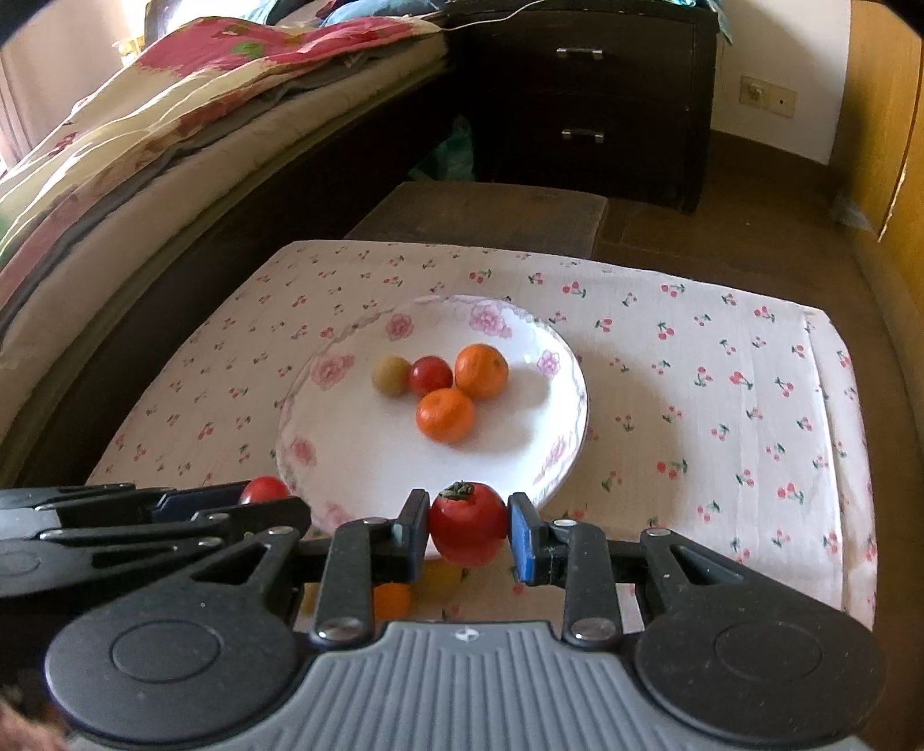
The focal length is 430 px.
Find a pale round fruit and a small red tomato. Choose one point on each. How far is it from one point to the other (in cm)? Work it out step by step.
Pale round fruit: at (391, 376), depth: about 27.6 cm
Small red tomato: at (430, 376), depth: about 26.5 cm
Offset in the image plane: about 2.6 cm
Depth offset = 27.6 - 26.5 = 1.1 cm
Distance = sqrt(offset in the image plane^2 + depth offset^2) = sqrt(2.6^2 + 1.1^2) = 2.8 cm
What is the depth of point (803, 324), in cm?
26.9
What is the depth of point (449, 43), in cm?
69.9
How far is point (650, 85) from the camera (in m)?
0.634
